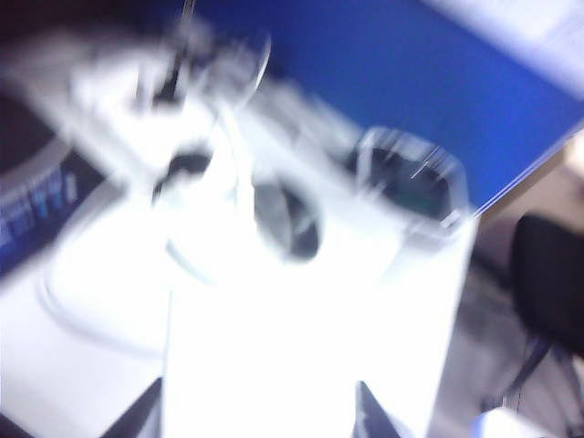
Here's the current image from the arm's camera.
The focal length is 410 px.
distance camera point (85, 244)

34.3 centimeters

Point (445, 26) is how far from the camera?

53.6 centimeters

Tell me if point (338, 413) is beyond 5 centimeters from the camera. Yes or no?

yes

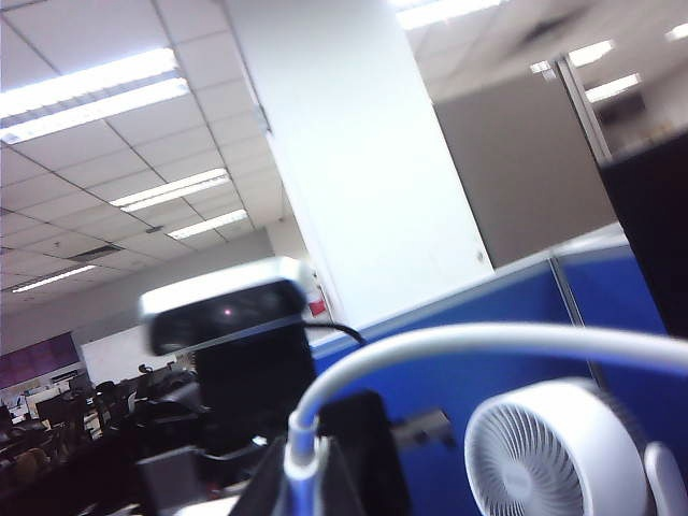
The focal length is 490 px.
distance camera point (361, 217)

201.4 centimeters

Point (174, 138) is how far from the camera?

377.3 centimeters

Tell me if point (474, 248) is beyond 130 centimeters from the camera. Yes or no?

yes

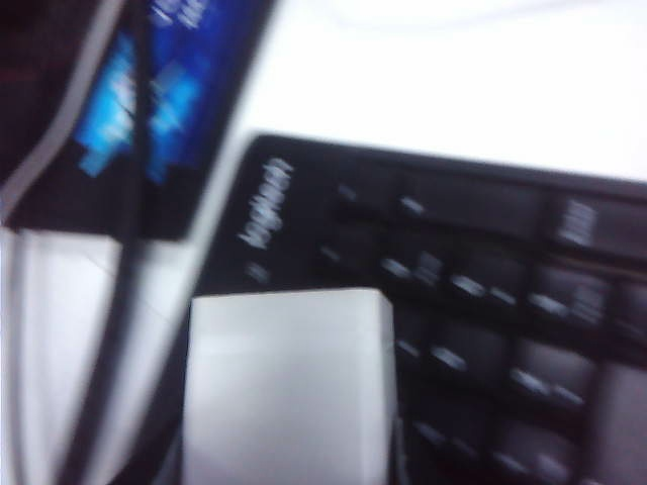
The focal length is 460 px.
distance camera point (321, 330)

8.8 centimeters

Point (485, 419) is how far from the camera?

10.9 centimeters

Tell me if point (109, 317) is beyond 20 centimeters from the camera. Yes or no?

no

